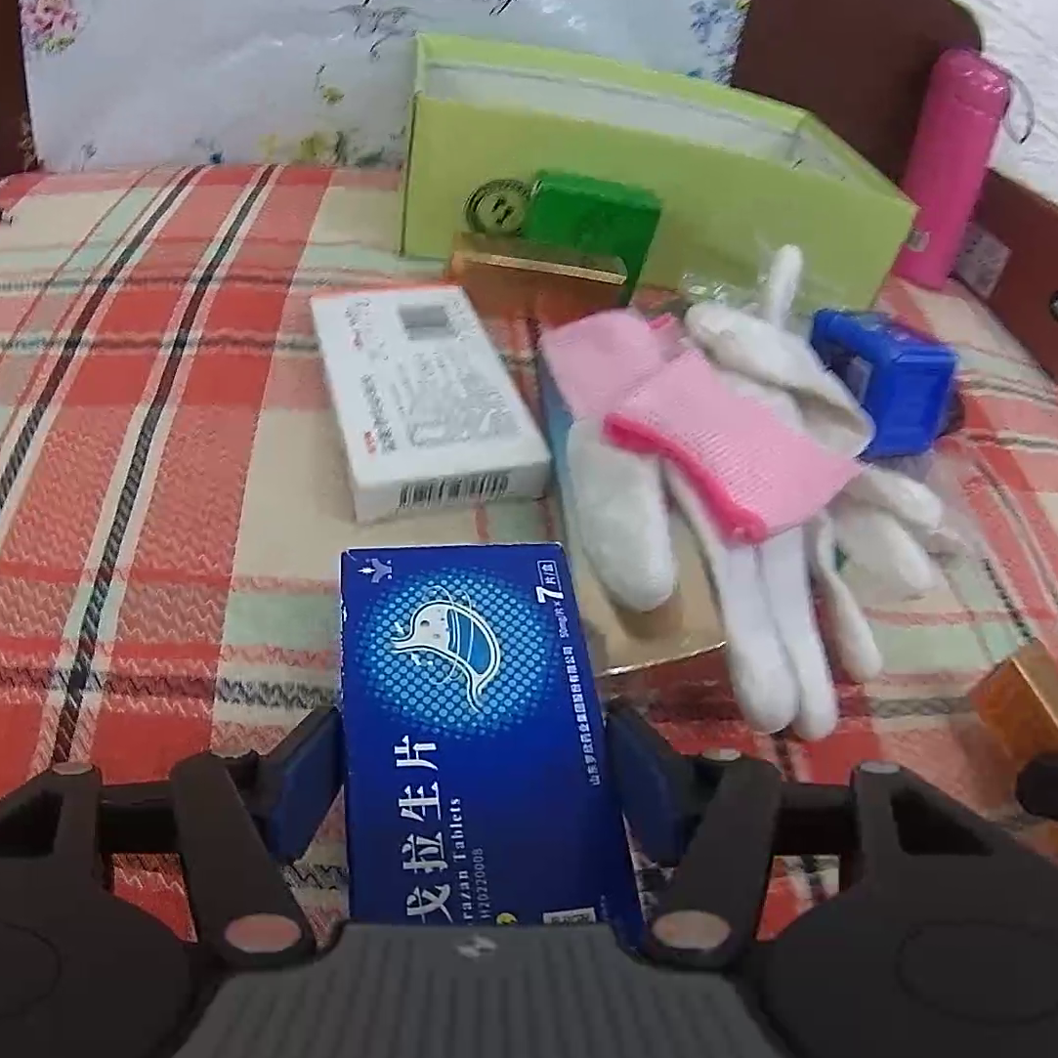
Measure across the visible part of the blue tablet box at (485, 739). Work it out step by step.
True size ≈ 5.2 cm
Edge pixels: (343, 747), (603, 733)
Size in pixels = √((603 - 343)² + (747 - 733)²) = 260 px
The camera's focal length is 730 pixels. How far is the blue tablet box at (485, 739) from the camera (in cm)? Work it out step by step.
Distance from the camera = focal length × true size / size in pixels = 730 × 5.2 / 260 = 14.6 cm
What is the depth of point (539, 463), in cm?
23.8
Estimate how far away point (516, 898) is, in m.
0.123
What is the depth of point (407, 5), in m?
0.362
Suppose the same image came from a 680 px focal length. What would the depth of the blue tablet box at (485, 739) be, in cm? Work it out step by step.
Distance from the camera = focal length × true size / size in pixels = 680 × 5.2 / 260 = 13.6 cm
